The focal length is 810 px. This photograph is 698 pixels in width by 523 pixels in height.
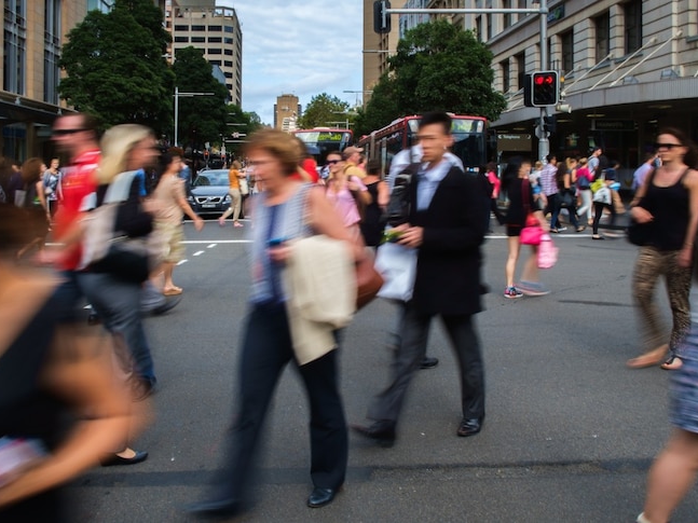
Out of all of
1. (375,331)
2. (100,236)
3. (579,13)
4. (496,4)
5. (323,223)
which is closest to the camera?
(323,223)

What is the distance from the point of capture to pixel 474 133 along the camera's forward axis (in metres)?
25.6

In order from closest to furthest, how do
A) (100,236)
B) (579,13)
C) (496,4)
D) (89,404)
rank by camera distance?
(89,404)
(100,236)
(579,13)
(496,4)

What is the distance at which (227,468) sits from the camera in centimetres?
355

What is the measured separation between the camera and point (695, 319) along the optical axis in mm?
3071

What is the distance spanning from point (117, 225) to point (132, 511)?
1.62m

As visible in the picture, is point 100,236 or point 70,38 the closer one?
point 100,236

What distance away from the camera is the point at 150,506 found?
3903 mm

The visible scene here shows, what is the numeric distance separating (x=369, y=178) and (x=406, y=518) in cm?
628

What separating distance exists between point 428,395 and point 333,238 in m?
2.50

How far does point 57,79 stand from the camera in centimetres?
4775

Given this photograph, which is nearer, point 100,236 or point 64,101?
point 100,236

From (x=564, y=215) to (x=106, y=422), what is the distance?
2482 centimetres

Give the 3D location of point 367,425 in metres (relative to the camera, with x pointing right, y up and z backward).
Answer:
(0.11, -1.02, -5.05)

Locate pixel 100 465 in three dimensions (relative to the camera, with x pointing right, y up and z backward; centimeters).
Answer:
(-135, -111, -446)

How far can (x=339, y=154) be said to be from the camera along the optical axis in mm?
12252

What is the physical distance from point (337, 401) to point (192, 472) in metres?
1.04

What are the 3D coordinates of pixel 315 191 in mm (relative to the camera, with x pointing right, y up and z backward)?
(-153, 322, -3733)

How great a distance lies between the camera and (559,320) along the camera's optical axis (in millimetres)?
8655

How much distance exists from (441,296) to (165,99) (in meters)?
43.7

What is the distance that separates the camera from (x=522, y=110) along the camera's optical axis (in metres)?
35.0

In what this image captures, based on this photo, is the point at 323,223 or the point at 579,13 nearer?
the point at 323,223

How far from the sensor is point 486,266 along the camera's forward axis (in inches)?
516
